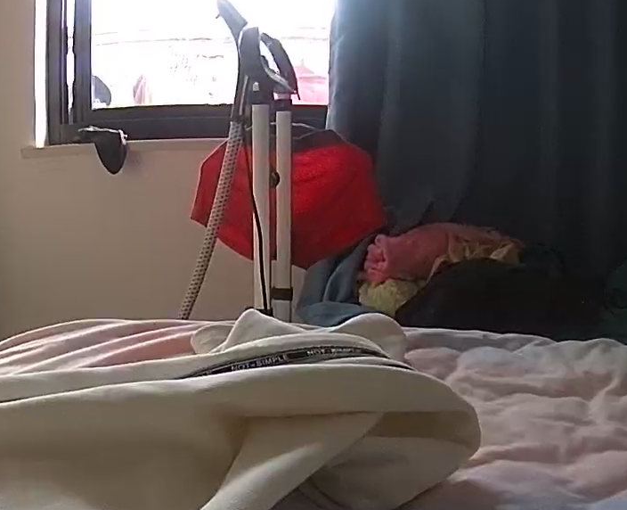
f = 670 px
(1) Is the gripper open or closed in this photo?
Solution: No gripper is visible in the photo, so its state cannot be determined.
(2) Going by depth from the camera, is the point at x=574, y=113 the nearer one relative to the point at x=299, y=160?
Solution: No
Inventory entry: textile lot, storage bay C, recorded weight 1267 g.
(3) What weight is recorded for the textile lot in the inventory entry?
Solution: 1267 g
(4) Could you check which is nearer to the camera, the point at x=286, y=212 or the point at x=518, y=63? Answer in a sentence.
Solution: For the point at x=286, y=212 versus the point at x=518, y=63, closer to the camera is the point at x=286, y=212.
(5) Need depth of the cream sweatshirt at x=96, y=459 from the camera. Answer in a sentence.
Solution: The camera is separated from the cream sweatshirt at x=96, y=459 by 0.36 m.
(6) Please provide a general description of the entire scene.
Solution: The photo shows a bedroom with a cream garment lying on a bed covered in pale pink and white bedding. Behind the bed stands an upright appliance with white poles and a hose, with a red item of fabric hanging at it. A bright window is at the upper left, and a dark blue curtain hangs on the right beside a pile of fabrics.
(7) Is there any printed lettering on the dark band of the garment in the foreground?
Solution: Yes, there is.
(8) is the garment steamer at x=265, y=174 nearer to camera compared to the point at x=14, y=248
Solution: Yes
